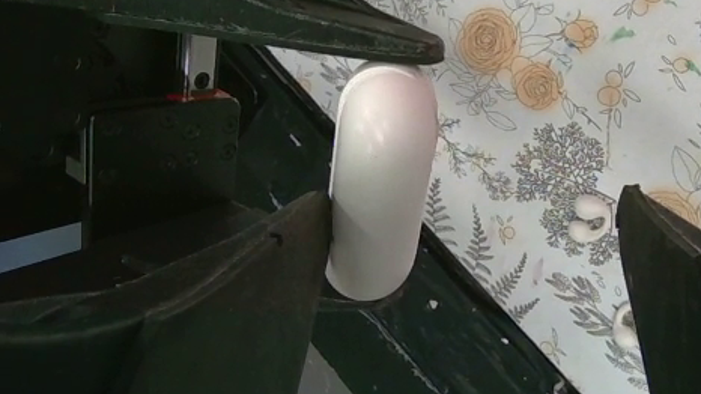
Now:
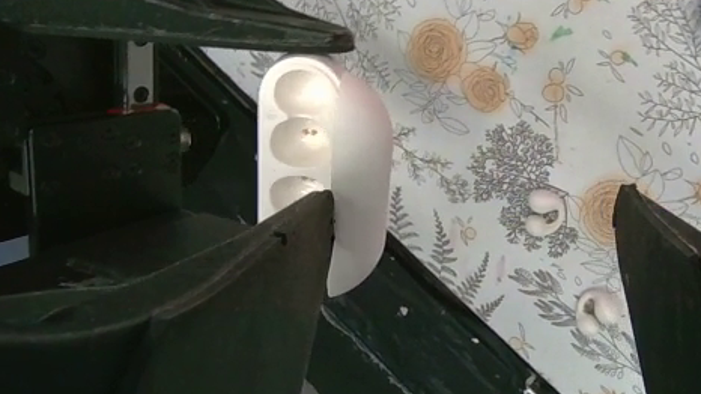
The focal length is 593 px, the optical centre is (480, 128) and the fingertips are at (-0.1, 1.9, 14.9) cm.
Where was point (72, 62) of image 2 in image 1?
[135, 42]
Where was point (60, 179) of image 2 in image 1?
[118, 168]
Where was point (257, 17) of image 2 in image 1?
[345, 18]
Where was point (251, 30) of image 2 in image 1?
[339, 34]
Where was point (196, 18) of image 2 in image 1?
[282, 17]
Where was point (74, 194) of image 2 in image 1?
[127, 182]
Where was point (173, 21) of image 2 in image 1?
[256, 19]
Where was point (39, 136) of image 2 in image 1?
[100, 123]
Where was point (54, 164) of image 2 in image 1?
[113, 153]
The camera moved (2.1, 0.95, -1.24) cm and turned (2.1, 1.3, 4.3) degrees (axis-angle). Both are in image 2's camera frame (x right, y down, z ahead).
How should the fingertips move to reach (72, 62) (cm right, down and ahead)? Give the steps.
Match in image 1: (135, 42)
Lens distortion: small
Without the rotation = (135, 42) rotated by (-2.1, -1.3, -4.3) degrees = (113, 90)
Disparity in x = 113 − 72 = 41 px
Pixels from centre = 113 − 480 = -367 px
Depth = (focal length × move right − pixels from centre × move ahead) / disparity = (593 × 2.1 − (-367) × (-1.24)) / 41 = (1245.3 − 455.08) / 41 = 790.22 / 41 = 19.3 cm
Right of the camera ≈ -13.4 cm
Down from the camera ≈ -2.2 cm
Offset = (right, down, depth) − fingertips = (-13.4, -2.2, 19.3) − (-0.1, 1.9, 14.9) = (-13.3, -4.1, 4.4) cm
Would closing now pinch that exact spot? no
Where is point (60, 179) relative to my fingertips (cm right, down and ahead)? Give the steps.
Match in image 1: (118, 168)
Lens distortion: small
Without the rotation = (118, 168) rotated by (-2.1, -1.3, -4.3) degrees = (103, 219)
Disparity in x = 103 − 60 = 43 px
Pixels from centre = 103 − 480 = -377 px
Depth = (focal length × move right − pixels from centre × move ahead) / disparity = (593 × 2.1 − (-377) × (-1.24)) / 43 = (1245.3 − 467.48) / 43 = 777.82 / 43 = 18.1 cm
Right of the camera ≈ -13.0 cm
Down from the camera ≈ 1.6 cm
Offset = (right, down, depth) − fingertips = (-13.0, 1.6, 18.1) − (-0.1, 1.9, 14.9) = (-12.9, -0.3, 3.2) cm
Would closing now pinch that exact spot? no
